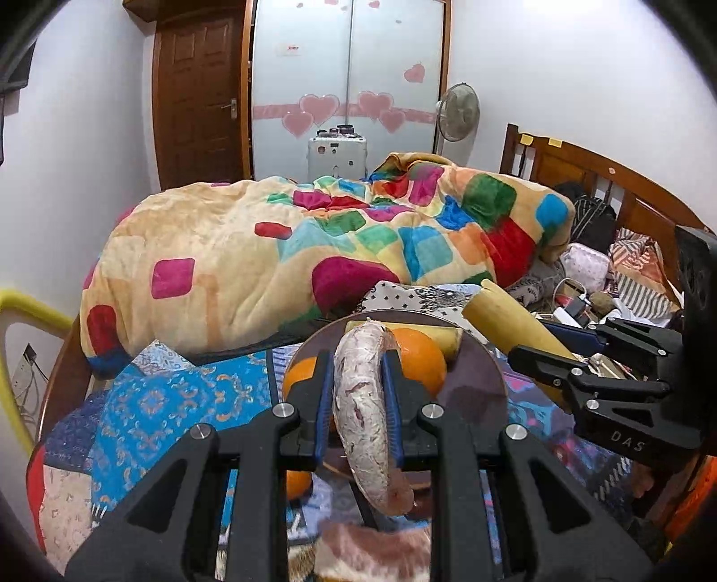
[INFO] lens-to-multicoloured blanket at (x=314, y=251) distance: 443 millimeters
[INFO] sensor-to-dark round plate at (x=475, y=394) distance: 218 millimeters
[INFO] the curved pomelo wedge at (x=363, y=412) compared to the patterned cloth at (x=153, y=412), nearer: The curved pomelo wedge
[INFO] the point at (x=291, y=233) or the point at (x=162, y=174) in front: The point at (x=291, y=233)
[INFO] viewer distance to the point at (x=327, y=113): 1651 millimeters
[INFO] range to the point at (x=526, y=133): 1198 millimeters
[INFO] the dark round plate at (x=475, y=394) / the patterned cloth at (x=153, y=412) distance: 304 millimeters
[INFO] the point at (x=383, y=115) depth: 1763 millimeters
